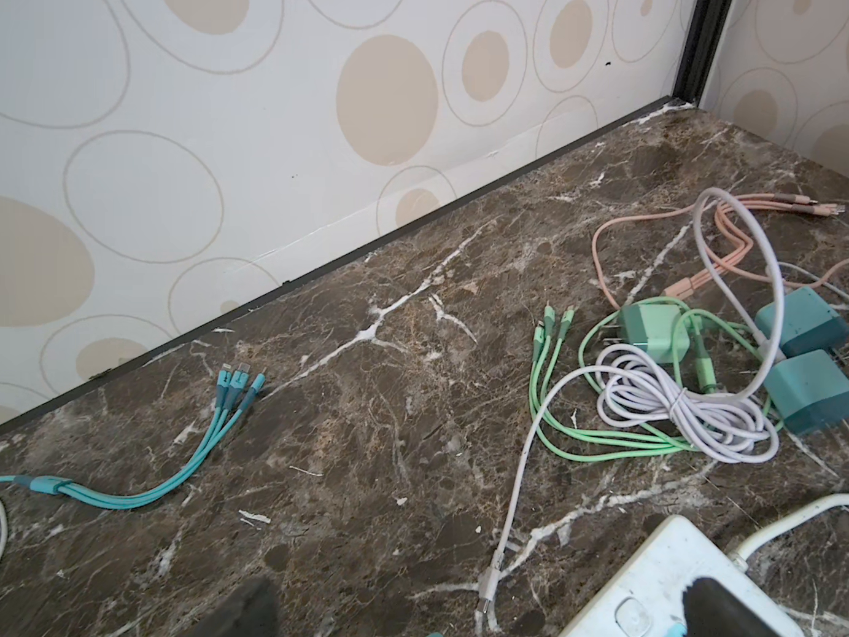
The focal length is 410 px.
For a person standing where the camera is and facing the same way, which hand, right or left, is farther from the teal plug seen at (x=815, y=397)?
left
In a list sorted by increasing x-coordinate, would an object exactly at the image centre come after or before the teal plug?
before
